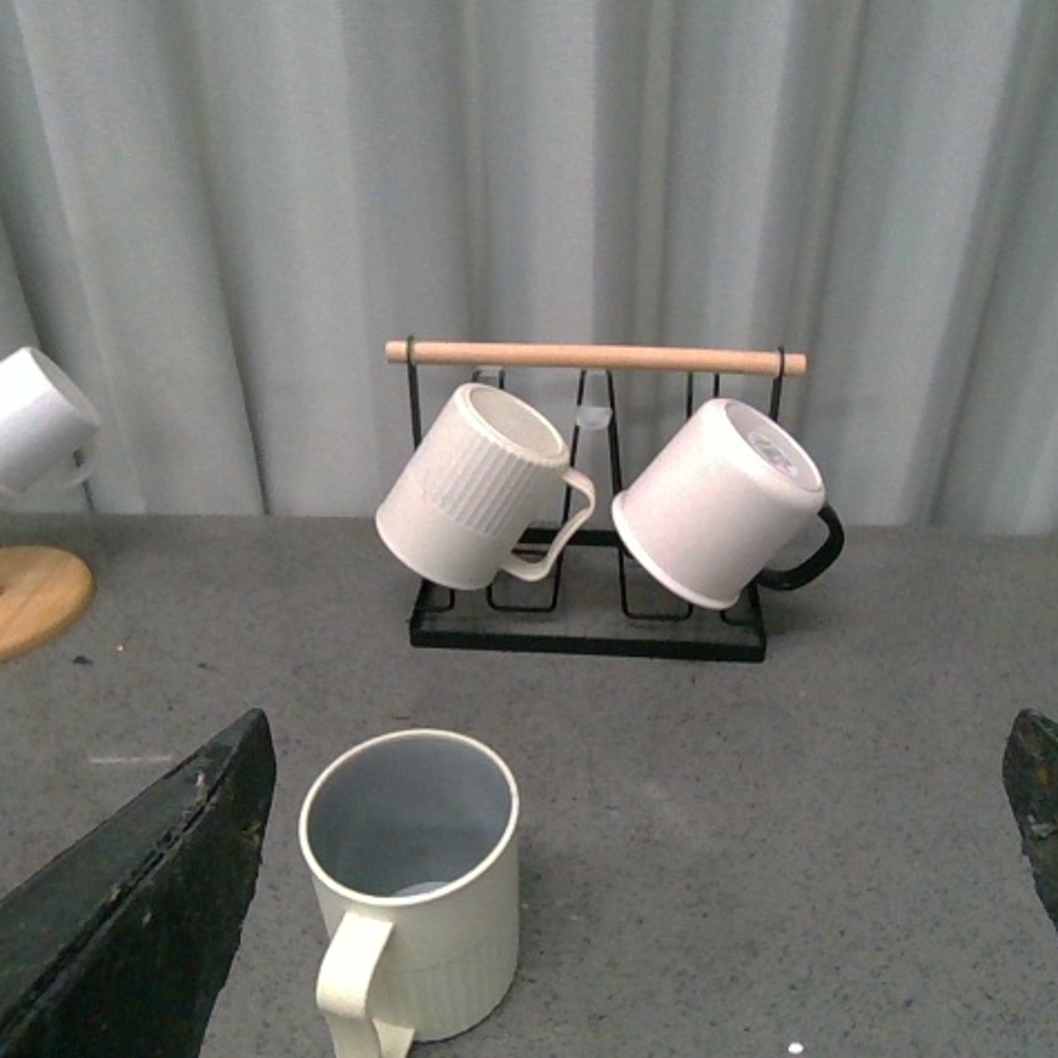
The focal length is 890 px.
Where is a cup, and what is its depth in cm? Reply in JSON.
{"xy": [410, 814], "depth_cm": 39.0}
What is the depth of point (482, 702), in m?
0.523
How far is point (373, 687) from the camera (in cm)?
53.5
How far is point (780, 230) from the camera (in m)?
0.596
